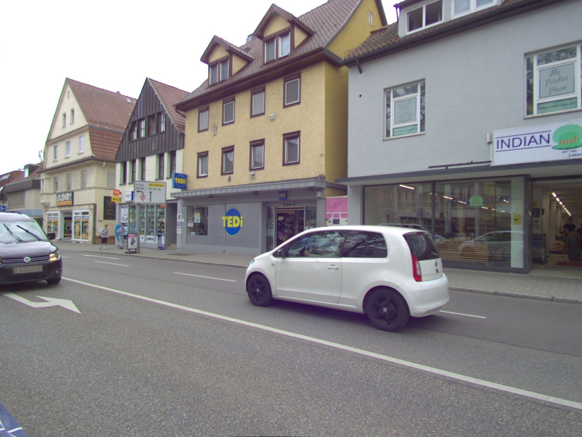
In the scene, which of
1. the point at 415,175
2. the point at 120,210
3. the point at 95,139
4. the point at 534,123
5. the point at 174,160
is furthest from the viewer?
the point at 95,139

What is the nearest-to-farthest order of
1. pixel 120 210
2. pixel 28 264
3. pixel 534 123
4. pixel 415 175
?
pixel 28 264 → pixel 534 123 → pixel 415 175 → pixel 120 210

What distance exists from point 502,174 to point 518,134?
1.61 metres

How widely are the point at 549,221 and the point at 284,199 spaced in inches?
509

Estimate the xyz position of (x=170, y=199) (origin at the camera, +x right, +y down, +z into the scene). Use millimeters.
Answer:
(-7760, -1184, 22891)

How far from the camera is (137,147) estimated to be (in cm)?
2553

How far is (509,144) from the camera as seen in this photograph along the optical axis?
422 inches

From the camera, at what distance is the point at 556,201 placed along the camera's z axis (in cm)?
2232

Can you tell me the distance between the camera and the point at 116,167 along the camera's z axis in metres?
31.5

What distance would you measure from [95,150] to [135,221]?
9.10 meters

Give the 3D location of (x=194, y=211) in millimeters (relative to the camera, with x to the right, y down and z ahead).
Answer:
(-5906, -396, 21945)

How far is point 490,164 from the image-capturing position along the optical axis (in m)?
11.8

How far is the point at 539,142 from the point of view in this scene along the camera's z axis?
10.3 m

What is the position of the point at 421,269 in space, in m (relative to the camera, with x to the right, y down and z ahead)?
(1.68, 0.64, 4.77)

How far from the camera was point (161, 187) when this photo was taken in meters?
20.4

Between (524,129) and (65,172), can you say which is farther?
(65,172)

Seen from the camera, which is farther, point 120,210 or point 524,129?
point 120,210

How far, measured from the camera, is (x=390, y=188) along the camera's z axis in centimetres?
1655

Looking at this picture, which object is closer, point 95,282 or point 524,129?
point 95,282

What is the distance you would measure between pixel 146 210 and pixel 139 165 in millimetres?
3353

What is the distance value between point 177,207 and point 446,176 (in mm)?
17402

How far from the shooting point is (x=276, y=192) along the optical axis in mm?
17265

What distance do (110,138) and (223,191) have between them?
1925 cm
